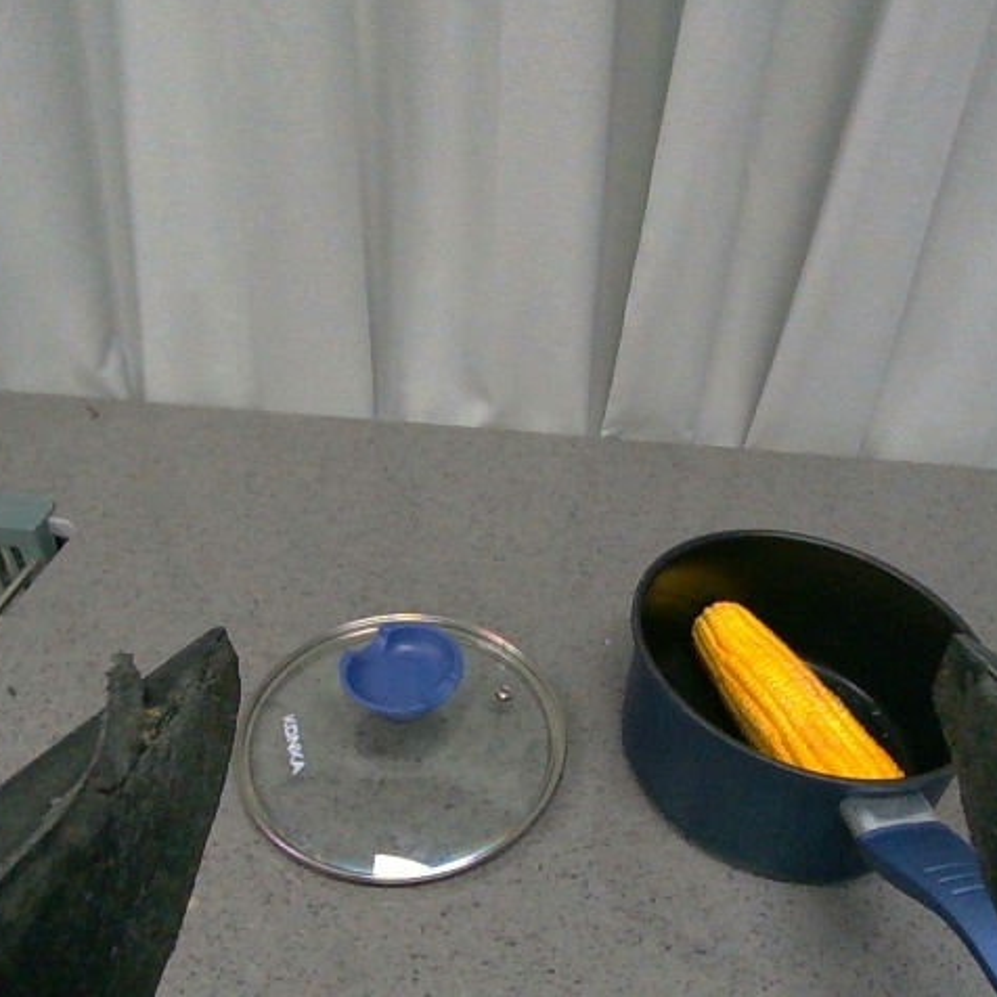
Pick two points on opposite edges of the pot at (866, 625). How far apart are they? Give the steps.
True size ≈ 16.0 cm
Edges: (790, 880), (929, 591)
Apparent size = √((929 − 790)² + (880 − 591)²) = 321 px
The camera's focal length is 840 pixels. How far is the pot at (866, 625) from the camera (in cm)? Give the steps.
Depth = focal length × true size ÷ apparent size = 840 × 16.0 ÷ 321 = 41.9 cm
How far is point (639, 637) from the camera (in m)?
0.401
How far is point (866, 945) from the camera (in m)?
0.364
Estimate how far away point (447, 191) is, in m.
0.627
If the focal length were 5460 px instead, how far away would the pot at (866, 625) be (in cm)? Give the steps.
Depth = focal length × true size ÷ apparent size = 5460 × 16.0 ÷ 321 = 272.1 cm
